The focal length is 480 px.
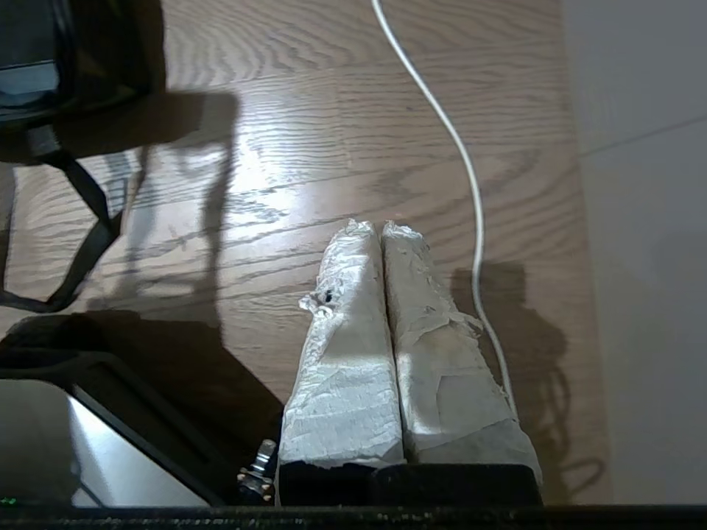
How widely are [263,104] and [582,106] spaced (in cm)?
37.2

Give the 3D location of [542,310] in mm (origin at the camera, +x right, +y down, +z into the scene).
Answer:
(230, 56, 586)

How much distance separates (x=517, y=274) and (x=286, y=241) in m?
0.284

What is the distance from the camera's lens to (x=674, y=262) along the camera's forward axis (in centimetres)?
43.3

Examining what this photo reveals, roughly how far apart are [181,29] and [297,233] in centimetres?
28.2

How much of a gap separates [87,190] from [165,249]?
11.3 cm

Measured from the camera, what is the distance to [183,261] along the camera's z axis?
58.0 centimetres

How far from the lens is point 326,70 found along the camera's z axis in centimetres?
56.3

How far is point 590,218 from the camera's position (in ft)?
1.855

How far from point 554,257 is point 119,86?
1.773ft

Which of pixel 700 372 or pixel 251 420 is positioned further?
pixel 251 420

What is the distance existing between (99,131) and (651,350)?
0.663 m

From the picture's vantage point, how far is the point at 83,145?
0.557 metres

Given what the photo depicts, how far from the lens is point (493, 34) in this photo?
0.561 meters

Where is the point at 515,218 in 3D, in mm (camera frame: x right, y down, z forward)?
(194, -56, 577)

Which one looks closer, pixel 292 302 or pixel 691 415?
pixel 691 415

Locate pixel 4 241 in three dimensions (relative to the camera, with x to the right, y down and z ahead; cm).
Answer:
(-42.9, -2.8, 56.1)

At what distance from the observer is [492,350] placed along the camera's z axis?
1.938 feet

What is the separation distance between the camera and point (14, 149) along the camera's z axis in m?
0.541

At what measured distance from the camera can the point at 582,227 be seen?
57.6cm

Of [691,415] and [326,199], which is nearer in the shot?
[691,415]
